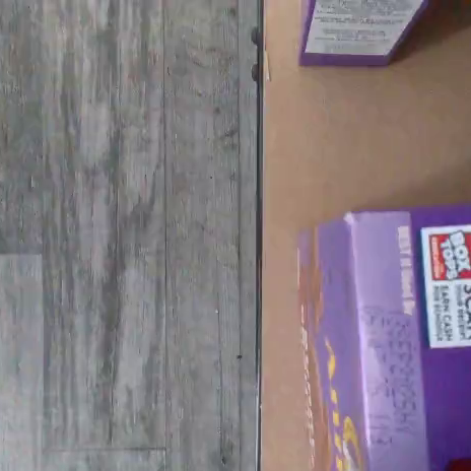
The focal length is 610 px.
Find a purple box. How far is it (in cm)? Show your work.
Location: (345, 32)
Opposite edges: (303, 32), (406, 32)
Size in pixels = 406 - 303 = 103 px
True size ≈ 4.6 cm
Distance = focal length * true size / size in pixels = 610 * 4.6 / 103 = 27.2 cm
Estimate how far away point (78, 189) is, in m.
0.39
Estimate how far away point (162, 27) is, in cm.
38.9
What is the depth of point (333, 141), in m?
0.33
